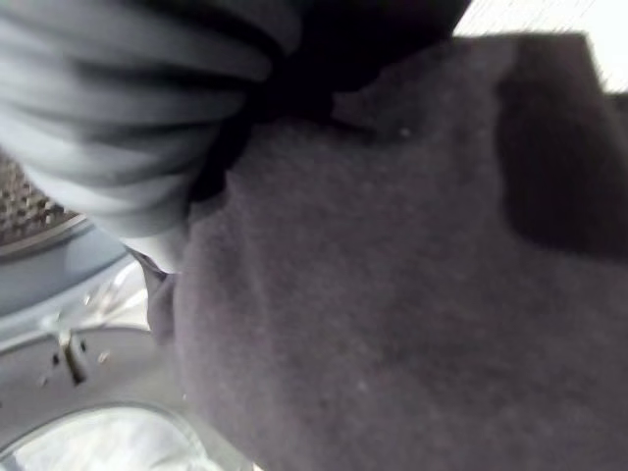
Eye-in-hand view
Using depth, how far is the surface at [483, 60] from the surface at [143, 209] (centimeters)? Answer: Just about 8.1cm.
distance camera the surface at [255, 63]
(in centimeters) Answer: Looks like 5.5cm.
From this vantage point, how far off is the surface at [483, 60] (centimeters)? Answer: About 6.6cm.
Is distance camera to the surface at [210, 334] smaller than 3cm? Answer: no
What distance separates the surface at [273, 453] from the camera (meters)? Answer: It's about 0.064m away.
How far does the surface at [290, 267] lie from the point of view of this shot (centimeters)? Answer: 6.6cm.
